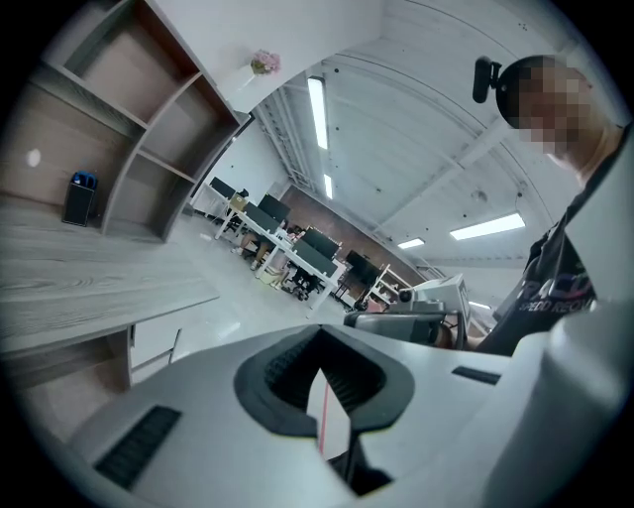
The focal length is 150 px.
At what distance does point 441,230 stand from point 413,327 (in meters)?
3.416

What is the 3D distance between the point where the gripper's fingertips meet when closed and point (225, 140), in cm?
65.3

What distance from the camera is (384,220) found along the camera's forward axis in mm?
3872

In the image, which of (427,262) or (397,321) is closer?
(397,321)

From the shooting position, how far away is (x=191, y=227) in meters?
2.188

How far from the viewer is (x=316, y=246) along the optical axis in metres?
2.366

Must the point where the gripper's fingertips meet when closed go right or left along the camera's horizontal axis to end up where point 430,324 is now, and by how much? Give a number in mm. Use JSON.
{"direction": "right", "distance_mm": 102}

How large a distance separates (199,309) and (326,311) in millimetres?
2544

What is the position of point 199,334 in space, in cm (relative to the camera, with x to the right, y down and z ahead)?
(-88.5, 61.3, 86.9)

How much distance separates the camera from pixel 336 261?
7.497 ft

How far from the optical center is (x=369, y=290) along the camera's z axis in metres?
4.302

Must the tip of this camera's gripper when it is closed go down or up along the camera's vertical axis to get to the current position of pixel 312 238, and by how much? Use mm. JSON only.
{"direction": "up", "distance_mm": 285}

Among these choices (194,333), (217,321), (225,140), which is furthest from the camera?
(217,321)

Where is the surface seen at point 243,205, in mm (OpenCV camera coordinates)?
(-1330, -840, 2448)

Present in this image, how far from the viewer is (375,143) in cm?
186.9

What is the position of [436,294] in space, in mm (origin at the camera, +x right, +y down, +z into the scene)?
(148, 52, 156)

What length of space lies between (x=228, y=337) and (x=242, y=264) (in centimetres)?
160.8

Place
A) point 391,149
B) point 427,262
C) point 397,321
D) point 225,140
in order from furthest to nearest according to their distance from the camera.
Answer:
point 427,262 > point 391,149 > point 225,140 > point 397,321

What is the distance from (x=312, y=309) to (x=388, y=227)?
3116 mm

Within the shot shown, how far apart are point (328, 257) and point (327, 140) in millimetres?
1782

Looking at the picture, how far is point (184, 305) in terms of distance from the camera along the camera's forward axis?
0.303 m

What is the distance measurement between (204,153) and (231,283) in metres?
1.700

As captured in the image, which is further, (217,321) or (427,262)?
(427,262)

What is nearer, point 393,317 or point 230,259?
point 393,317

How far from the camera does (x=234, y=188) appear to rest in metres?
3.416

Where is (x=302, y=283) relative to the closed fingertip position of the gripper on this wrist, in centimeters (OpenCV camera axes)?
(-31.9, 56.1, 288.5)

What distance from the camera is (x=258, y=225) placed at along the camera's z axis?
2408 mm
